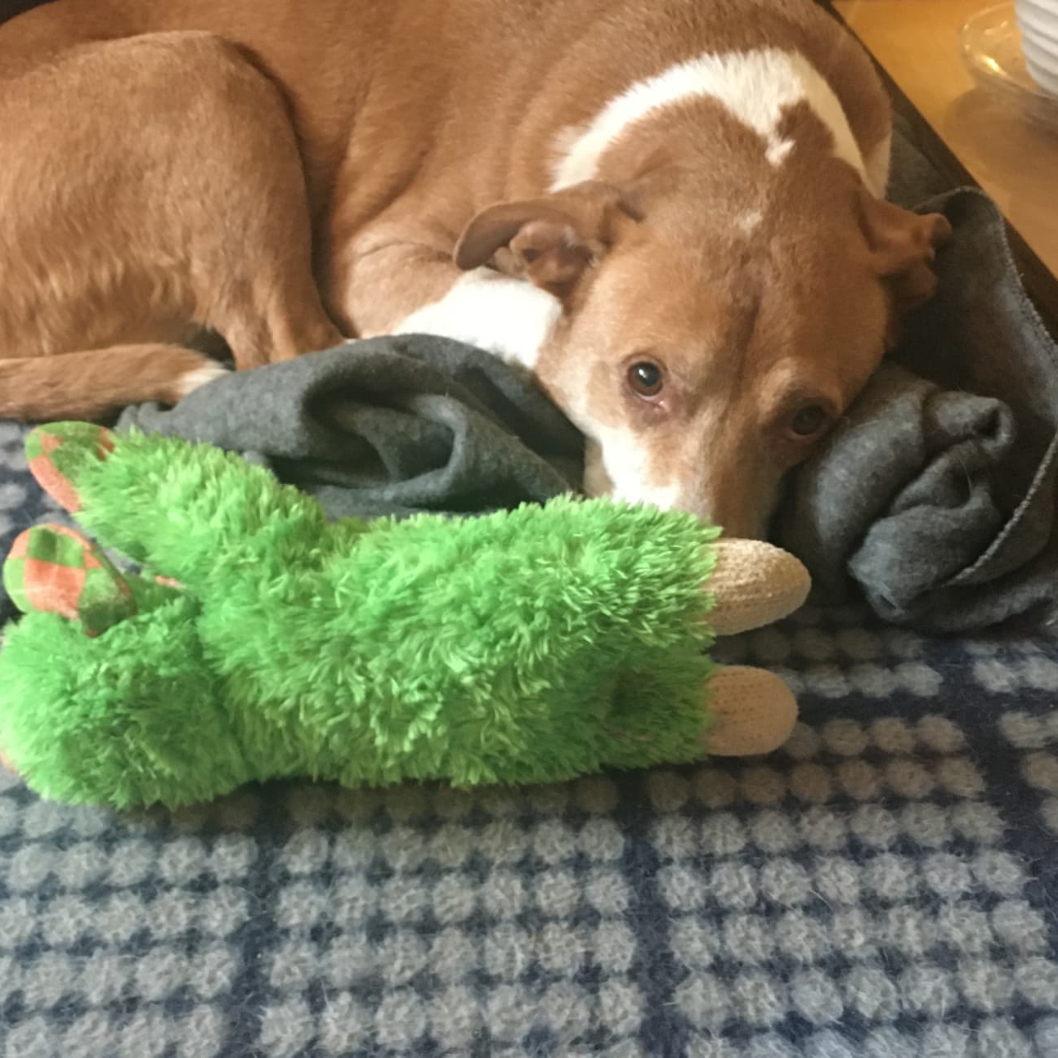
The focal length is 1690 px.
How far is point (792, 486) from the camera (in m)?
0.84
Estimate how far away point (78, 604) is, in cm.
67.8
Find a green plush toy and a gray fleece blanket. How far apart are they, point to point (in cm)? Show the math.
Green plush toy: at (363, 638), depth ≈ 67.8 cm
Gray fleece blanket: at (859, 508), depth ≈ 80.0 cm
Difference across the image ≈ 23.6 cm
Depth difference = 80.0 − 67.8 = 12.2 cm
Total distance = √(difference across the image² + depth difference²) = √(23.6² + 12.2²) = 26.6 cm
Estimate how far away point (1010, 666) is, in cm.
79.2
